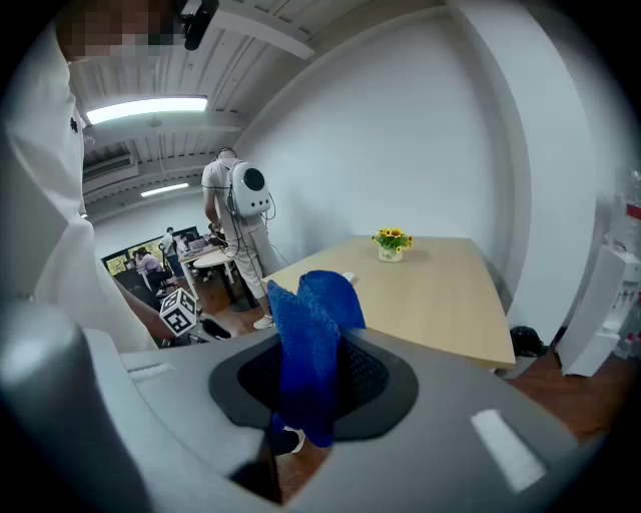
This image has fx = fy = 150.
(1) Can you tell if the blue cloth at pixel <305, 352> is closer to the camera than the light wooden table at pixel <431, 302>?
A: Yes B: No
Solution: A
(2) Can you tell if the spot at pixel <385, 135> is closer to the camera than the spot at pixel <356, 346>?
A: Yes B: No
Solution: B
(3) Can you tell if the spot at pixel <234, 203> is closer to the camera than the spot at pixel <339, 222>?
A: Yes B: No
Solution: A
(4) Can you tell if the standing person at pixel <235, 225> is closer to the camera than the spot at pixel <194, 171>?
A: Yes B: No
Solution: A
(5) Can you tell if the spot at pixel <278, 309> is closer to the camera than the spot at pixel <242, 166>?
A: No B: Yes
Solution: B
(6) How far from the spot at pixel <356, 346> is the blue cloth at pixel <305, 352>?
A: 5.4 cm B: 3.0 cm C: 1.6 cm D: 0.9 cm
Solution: B
